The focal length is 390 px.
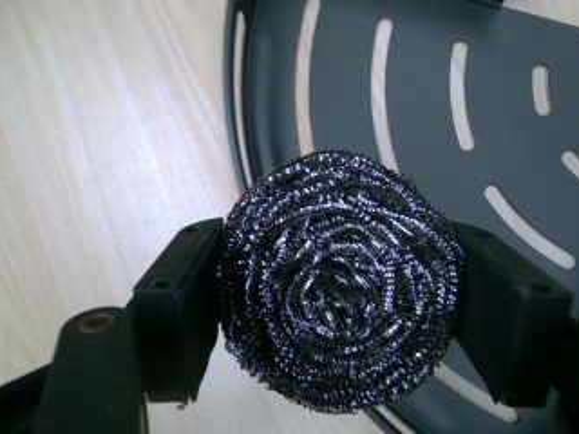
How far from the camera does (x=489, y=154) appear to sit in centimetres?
19.8

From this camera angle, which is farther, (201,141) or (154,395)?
(201,141)

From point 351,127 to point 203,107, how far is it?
0.083 m

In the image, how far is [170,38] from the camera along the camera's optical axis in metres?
0.223

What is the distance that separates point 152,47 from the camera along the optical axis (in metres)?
0.224

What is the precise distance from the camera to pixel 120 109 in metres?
0.226

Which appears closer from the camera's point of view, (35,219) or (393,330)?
(393,330)

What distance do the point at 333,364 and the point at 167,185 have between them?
17.1 cm

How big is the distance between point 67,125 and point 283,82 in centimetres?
12.9

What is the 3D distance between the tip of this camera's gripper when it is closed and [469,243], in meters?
0.041

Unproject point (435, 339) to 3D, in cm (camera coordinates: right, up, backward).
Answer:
(2.8, -2.4, -7.5)

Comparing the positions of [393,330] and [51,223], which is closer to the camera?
[393,330]

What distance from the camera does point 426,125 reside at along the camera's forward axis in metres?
0.203

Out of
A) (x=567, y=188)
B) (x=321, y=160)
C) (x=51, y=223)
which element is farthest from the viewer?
(x=51, y=223)

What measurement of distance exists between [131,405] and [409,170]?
0.599ft

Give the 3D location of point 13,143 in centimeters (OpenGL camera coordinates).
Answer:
(-16.4, 4.4, -23.3)

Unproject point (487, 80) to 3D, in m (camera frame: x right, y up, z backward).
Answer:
(0.101, 0.070, -0.199)

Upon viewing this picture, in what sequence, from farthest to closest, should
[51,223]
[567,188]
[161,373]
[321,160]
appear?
[51,223] > [567,188] > [321,160] > [161,373]

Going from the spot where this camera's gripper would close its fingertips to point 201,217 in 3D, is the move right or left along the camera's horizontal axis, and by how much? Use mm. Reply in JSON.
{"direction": "left", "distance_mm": 58}

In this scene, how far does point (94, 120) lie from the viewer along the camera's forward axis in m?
0.227

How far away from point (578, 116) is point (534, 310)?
0.588 ft

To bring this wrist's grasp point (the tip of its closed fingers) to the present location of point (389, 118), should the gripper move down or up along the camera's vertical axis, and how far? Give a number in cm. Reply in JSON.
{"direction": "up", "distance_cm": 5.8}

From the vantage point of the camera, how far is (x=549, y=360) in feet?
0.209

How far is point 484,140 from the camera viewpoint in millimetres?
199

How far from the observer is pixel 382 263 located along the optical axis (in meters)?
0.073

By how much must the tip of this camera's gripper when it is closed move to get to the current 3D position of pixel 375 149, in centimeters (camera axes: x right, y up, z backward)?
(3.5, 4.2, -9.3)

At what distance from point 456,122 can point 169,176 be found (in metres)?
0.157
